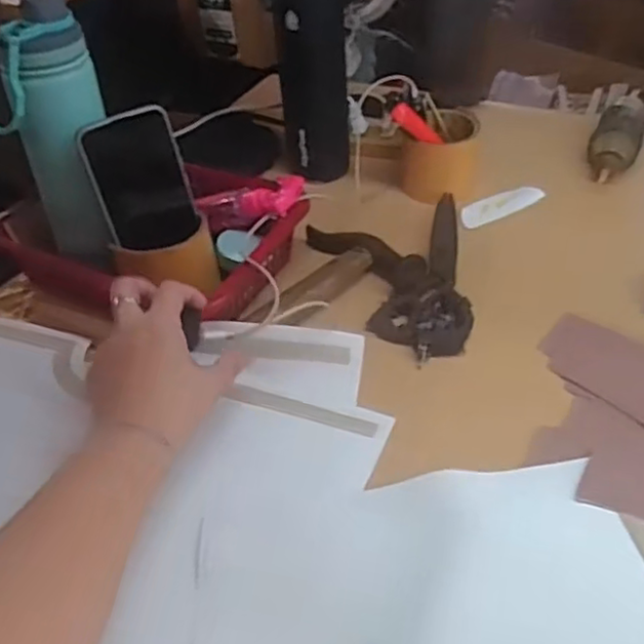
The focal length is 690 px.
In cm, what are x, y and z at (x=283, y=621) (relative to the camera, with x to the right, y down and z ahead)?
(-2.4, 18.3, 42.7)

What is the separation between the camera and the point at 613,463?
483mm

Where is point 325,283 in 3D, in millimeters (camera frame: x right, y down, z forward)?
(3, -35, 627)

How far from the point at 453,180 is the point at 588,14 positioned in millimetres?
1827

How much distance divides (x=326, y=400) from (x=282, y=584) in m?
0.149

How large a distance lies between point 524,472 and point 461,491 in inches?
1.87

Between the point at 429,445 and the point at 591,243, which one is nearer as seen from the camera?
the point at 429,445

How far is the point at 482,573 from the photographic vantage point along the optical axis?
0.435 meters

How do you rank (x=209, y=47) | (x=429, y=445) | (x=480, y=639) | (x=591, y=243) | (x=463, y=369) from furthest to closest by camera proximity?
1. (x=209, y=47)
2. (x=591, y=243)
3. (x=463, y=369)
4. (x=429, y=445)
5. (x=480, y=639)

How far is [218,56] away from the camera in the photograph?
1.968 meters

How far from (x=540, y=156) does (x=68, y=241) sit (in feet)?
1.681

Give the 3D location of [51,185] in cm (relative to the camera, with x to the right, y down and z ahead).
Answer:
(-23.1, -11.7, 59.4)

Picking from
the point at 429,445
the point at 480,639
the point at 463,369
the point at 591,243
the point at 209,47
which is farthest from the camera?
the point at 209,47

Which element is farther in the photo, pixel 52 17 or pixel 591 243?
pixel 591 243

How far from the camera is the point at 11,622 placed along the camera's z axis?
30.7 cm

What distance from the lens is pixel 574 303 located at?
61.9cm

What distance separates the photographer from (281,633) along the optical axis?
42.1 centimetres

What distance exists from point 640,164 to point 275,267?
431 millimetres

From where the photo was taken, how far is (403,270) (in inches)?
24.96

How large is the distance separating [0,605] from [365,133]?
64.7 centimetres

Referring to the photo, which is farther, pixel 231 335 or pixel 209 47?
pixel 209 47

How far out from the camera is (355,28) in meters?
1.050

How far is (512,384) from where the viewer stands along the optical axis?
558 millimetres
